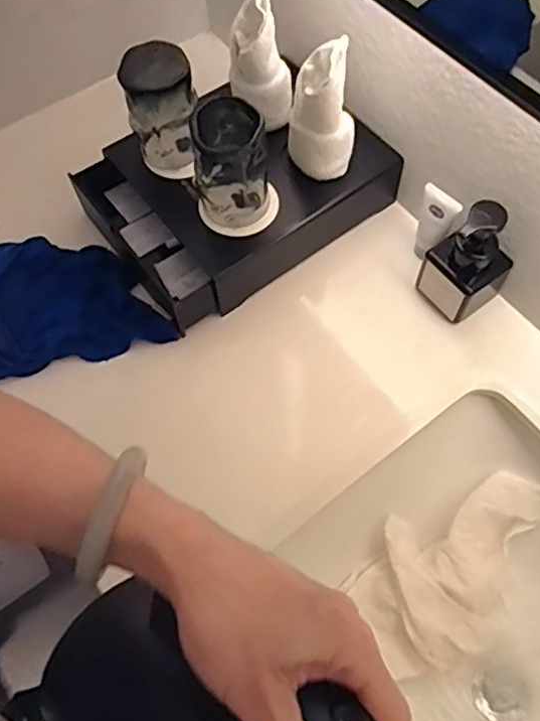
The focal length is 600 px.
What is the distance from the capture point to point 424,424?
24.25 inches

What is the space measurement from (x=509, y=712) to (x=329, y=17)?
73.7 centimetres

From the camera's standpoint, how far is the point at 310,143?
0.61 metres

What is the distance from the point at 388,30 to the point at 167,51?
0.22 meters

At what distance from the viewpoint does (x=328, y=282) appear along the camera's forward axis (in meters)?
0.68

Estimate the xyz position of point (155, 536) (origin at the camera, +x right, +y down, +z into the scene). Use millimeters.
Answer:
(-52, 79, 281)

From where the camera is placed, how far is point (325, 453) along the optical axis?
0.61 m

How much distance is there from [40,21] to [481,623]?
0.84m

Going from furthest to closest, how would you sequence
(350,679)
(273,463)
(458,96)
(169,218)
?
(169,218), (273,463), (458,96), (350,679)

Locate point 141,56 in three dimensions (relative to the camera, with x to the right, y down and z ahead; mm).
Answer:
(-128, -302, 587)

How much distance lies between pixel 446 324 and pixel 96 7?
0.58 meters

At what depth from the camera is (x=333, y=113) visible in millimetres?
574

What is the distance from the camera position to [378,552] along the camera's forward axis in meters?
0.64

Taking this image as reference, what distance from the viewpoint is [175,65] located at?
1.900ft

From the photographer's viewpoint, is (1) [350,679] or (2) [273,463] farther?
(2) [273,463]

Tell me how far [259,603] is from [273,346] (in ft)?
1.33

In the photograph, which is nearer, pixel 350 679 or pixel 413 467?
pixel 350 679

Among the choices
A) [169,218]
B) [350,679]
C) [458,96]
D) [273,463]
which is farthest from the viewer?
[169,218]

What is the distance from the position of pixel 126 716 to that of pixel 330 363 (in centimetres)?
38.5

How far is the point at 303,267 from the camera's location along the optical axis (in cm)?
68.2

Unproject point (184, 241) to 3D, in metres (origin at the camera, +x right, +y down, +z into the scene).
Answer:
(-0.095, -0.133, 0.669)

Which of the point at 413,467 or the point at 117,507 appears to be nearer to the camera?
the point at 117,507

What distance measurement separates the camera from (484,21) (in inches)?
34.14
